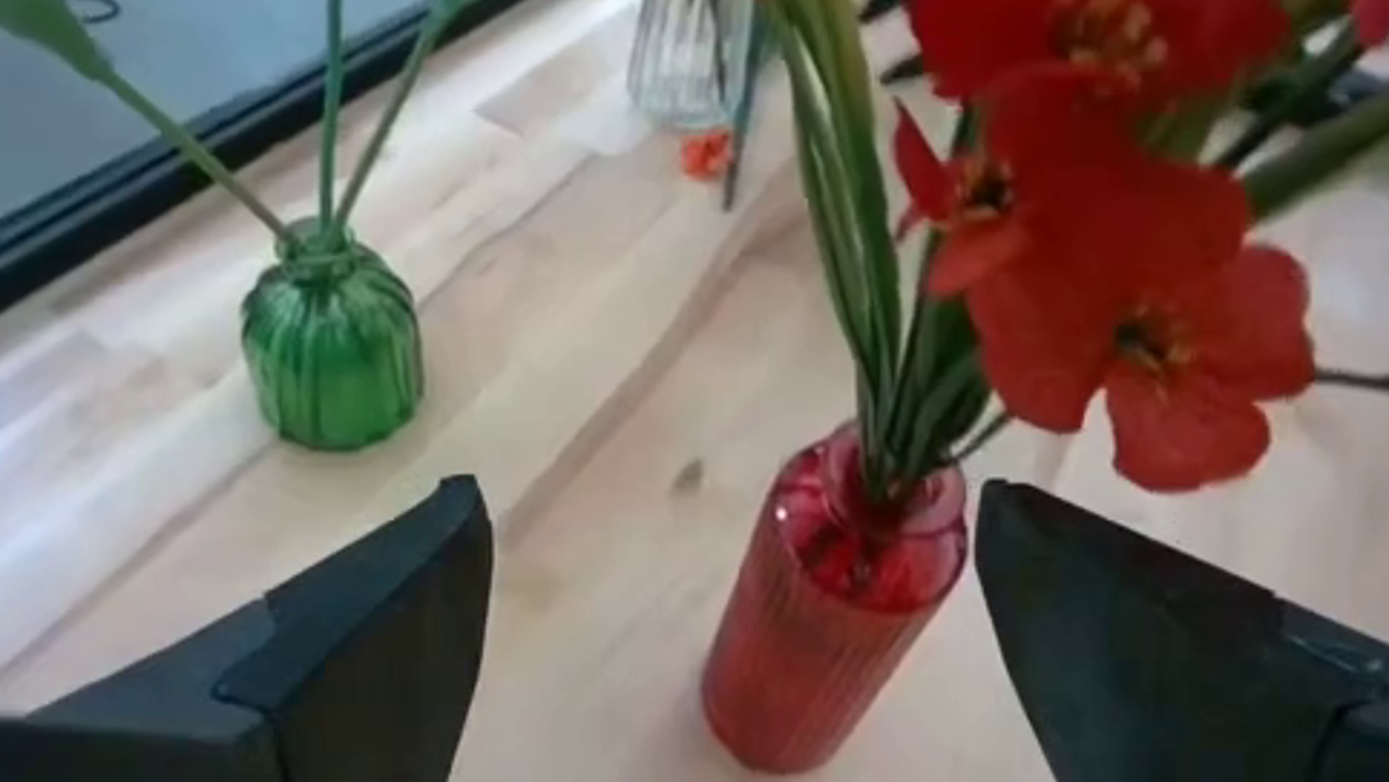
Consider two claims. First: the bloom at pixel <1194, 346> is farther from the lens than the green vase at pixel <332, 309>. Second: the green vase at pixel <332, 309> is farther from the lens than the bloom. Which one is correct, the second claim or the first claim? The second claim
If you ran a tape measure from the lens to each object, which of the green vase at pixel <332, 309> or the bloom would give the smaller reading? The bloom
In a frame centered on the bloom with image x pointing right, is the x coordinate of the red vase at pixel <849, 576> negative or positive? Negative
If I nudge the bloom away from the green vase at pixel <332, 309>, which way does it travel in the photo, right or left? Right
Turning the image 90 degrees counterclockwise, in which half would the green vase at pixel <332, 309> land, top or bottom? Bottom
